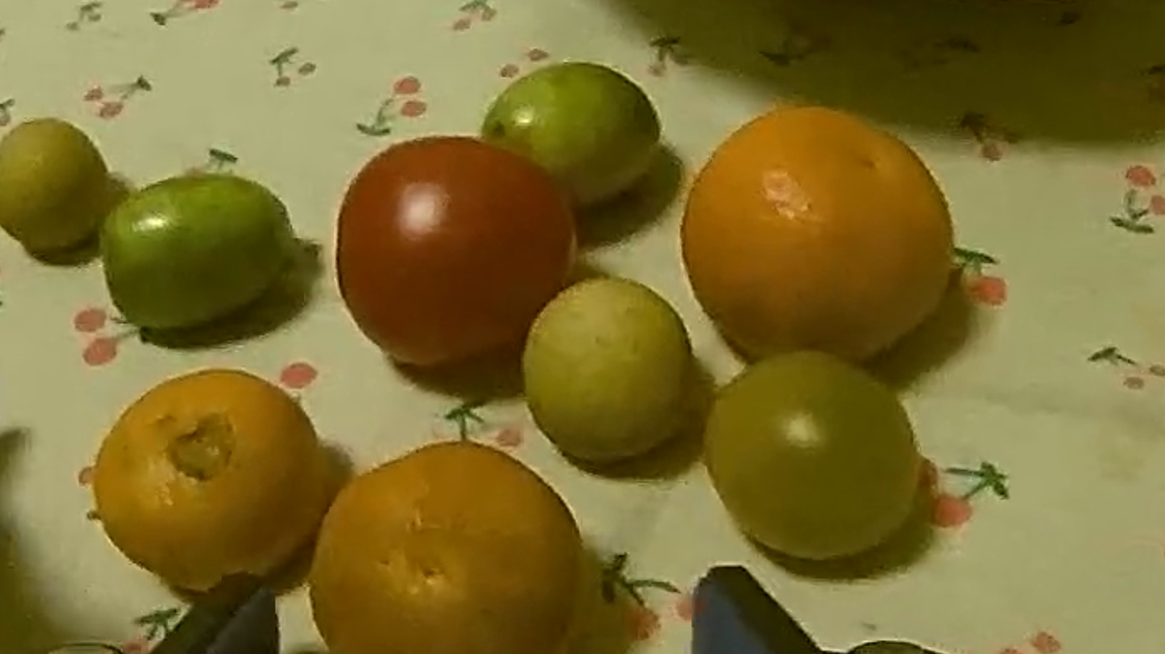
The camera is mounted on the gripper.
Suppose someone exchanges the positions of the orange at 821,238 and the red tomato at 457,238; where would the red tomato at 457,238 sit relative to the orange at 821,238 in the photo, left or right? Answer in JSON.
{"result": "right"}

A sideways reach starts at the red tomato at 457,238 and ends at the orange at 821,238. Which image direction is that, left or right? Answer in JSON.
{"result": "right"}

